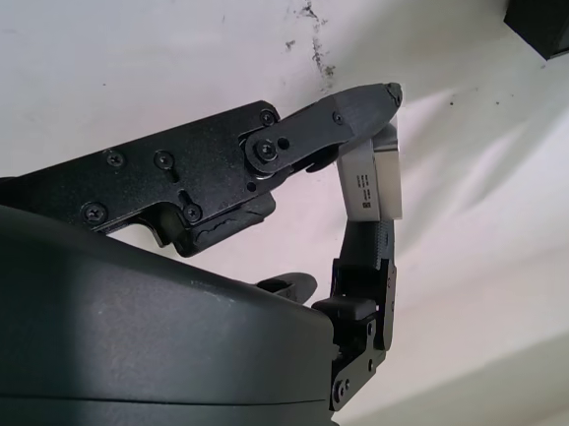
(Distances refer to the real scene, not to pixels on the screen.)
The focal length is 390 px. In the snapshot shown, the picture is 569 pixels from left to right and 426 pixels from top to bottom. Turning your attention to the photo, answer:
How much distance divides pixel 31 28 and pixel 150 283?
0.138 metres

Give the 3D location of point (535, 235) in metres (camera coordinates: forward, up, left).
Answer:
(0.548, -0.033, -0.369)

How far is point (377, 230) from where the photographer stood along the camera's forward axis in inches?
5.68

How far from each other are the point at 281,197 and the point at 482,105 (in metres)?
0.156

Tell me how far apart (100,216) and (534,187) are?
17.54 inches

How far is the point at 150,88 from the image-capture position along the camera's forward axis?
7.07 inches

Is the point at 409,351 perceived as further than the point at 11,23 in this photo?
Yes

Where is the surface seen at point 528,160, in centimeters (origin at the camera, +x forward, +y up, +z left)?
(34.6, 4.8, -22.6)

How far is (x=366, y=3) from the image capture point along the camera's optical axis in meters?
0.175

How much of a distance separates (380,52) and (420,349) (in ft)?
2.607

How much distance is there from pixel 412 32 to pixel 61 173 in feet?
0.602

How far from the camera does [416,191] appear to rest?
0.334 m

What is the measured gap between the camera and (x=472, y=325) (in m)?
0.845

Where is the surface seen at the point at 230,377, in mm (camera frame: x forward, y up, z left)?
(71, -30, 10)

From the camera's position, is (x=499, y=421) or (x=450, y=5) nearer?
(x=450, y=5)

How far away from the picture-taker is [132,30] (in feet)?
0.514

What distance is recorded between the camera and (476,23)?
0.656 ft

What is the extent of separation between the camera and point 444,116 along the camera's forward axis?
0.258 metres

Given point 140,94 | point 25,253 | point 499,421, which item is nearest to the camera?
point 25,253

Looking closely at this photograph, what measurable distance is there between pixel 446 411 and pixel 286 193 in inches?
28.52

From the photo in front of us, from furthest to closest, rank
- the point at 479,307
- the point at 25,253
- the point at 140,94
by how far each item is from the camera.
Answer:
the point at 479,307
the point at 140,94
the point at 25,253

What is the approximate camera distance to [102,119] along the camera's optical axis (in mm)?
186

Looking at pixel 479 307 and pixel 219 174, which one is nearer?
pixel 219 174
